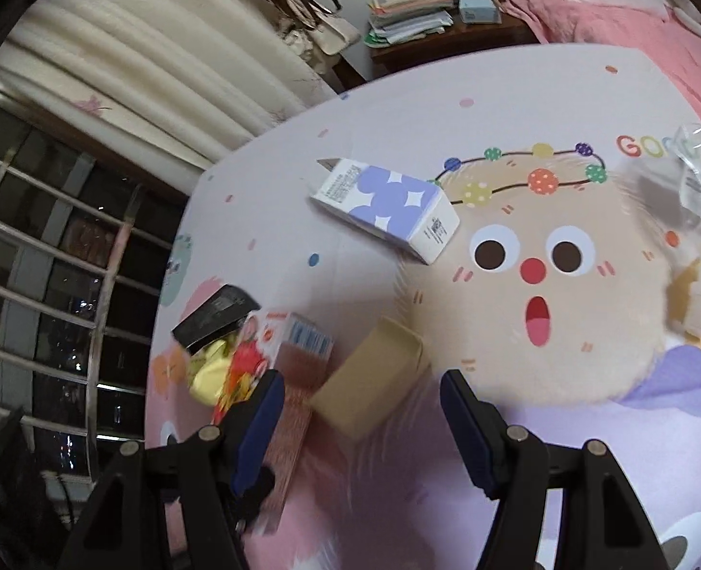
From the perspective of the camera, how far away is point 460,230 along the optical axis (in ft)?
0.544

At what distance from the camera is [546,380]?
0.115 meters

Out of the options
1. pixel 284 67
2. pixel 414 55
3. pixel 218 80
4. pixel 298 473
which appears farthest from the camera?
pixel 414 55

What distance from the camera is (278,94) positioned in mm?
536

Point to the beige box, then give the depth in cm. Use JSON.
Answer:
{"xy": [374, 380], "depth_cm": 12.4}

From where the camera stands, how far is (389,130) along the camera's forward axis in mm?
228

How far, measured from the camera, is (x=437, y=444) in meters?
0.133

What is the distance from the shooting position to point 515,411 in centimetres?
11.8

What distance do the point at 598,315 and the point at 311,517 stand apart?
0.705 feet

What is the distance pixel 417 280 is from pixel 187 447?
0.478 feet

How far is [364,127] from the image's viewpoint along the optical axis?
24.6 centimetres

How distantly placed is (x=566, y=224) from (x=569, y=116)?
97 mm

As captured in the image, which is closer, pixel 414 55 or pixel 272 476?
pixel 272 476

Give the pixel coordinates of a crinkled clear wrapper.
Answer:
(698,177)

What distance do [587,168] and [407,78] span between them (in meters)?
0.201

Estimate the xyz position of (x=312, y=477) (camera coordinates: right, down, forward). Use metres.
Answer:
(-0.027, 0.127, 0.165)

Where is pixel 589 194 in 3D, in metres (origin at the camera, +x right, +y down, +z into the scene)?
(0.139, -0.055, 0.125)

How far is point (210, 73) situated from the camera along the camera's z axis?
1.365ft

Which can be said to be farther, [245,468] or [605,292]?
[605,292]
